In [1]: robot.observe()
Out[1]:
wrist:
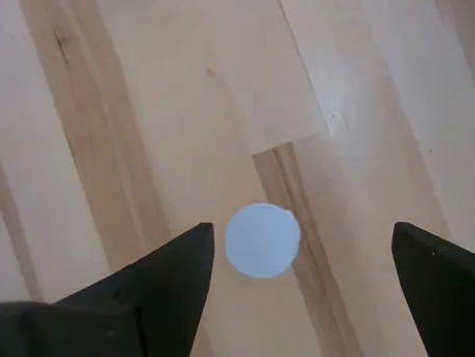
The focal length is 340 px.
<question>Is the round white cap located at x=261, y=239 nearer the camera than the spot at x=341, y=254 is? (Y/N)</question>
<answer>Y</answer>
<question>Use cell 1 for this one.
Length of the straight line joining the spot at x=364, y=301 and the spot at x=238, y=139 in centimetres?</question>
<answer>11.0 cm</answer>
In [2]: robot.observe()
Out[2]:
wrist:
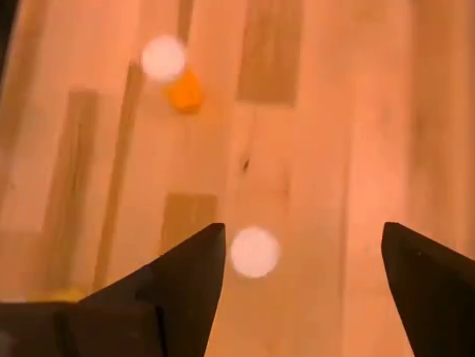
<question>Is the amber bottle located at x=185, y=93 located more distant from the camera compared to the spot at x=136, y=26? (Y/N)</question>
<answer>N</answer>
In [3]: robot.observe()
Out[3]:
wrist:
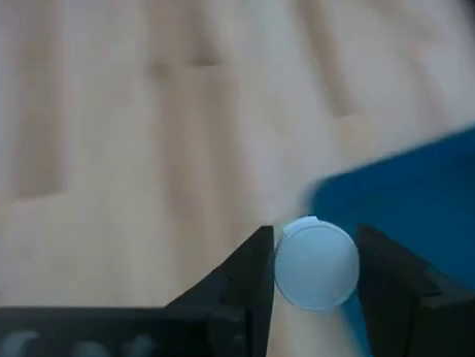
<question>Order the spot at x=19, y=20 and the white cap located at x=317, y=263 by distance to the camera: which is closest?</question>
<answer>The white cap located at x=317, y=263</answer>
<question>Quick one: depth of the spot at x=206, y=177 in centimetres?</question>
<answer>32.5 cm</answer>
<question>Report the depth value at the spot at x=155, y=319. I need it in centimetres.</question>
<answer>3.6 cm</answer>
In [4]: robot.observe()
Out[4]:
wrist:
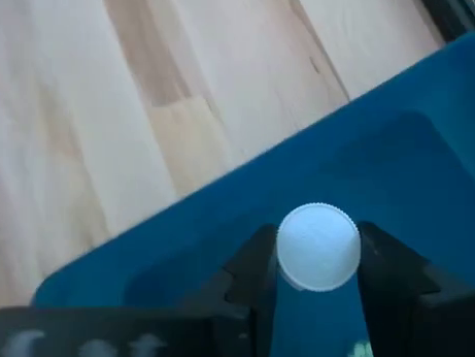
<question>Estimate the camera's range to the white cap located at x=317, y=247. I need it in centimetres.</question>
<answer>9.7 cm</answer>
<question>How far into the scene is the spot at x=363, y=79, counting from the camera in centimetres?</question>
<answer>23.9 cm</answer>
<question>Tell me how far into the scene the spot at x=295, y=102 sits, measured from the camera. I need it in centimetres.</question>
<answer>23.1 cm</answer>
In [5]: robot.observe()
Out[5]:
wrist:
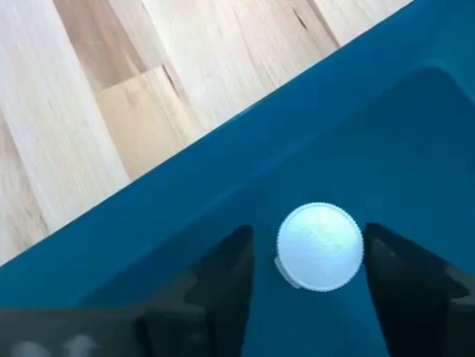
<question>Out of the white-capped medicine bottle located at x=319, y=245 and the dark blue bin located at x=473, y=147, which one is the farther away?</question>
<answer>The dark blue bin</answer>
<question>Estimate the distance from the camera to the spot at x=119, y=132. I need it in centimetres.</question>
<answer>18.1 cm</answer>
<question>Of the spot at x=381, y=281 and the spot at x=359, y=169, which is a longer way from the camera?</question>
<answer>The spot at x=359, y=169</answer>
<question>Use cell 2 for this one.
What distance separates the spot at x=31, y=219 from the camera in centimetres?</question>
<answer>26.4 cm</answer>
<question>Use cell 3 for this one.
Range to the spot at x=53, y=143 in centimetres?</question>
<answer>33.4 cm</answer>
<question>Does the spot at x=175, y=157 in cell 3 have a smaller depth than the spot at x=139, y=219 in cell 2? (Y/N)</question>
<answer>N</answer>
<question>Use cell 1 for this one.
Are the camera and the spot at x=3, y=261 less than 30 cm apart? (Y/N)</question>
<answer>Y</answer>
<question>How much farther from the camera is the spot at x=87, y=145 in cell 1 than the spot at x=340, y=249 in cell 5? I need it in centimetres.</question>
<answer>8.6 cm</answer>
